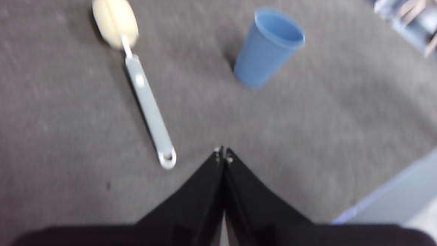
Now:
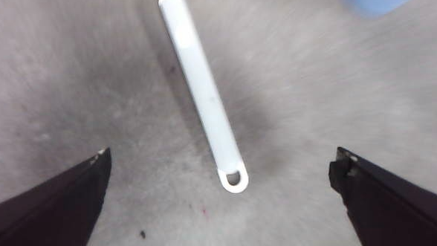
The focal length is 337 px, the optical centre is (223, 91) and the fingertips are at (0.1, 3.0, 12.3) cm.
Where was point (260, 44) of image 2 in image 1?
[185, 94]
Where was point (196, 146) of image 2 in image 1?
[144, 141]
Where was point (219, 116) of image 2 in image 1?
[160, 123]
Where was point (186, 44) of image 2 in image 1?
[140, 85]
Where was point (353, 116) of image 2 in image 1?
[239, 135]
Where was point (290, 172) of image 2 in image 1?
[201, 160]
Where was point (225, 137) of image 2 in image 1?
[163, 134]
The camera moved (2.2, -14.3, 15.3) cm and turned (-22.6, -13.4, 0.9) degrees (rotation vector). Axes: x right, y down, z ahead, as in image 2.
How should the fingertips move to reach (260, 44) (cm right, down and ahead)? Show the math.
Same point in image 1: (185, 94)
Lens distortion: small
With the camera's turn undone = (185, 94) rotated by (22.6, 13.4, -0.9) degrees = (264, -46)
Disparity in y = -46 − 44 = -90 px
Pixels from centre = -46 − 91 = -137 px
Depth = (focal length × move down − pixels from centre × move ahead) / disparity = (337 × (-14.3) − (-137) × 15.3) / (-90) = (-4819.1 − (-2096.1)) / (-90) = -2723 / (-90) = 30.3 cm
Right of the camera = (x − centre x) × depth / focal length = (260 − 223) × 30.3 / 337 = 3.3 cm
Down from the camera = (y − centre y) × depth / focal length = (44 − 91) × 30.3 / 337 = -4.2 cm
Offset = (right, down, depth) − fingertips = (3.3, -4.2, 30.3) − (0.1, 3.0, 12.3) = (3.2, -7.2, 18.0) cm
If I closed now, would that point be between the fingertips? no
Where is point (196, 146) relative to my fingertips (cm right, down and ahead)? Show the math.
Same point in image 1: (144, 141)
Lens distortion: small
With the camera's turn undone = (144, 141) rotated by (22.6, 13.4, -0.9) degrees = (224, 6)
Disparity in y = 6 − 146 = -140 px
Pixels from centre = 6 − 91 = -85 px
Depth = (focal length × move down − pixels from centre × move ahead) / disparity = (337 × (-14.3) − (-85) × 15.3) / (-140) = (-4819.1 − (-1300.5)) / (-140) = -3518.6 / (-140) = 25.1 cm
Right of the camera = (x − centre x) × depth / focal length = (196 − 223) × 25.1 / 337 = -2.0 cm
Down from the camera = (y − centre y) × depth / focal length = (146 − 91) × 25.1 / 337 = 4.1 cm
Offset = (right, down, depth) − fingertips = (-2.0, 4.1, 25.1) − (0.1, 3.0, 12.3) = (-2.1, 1.1, 12.8) cm
If I closed now, would that point be between the fingertips? no
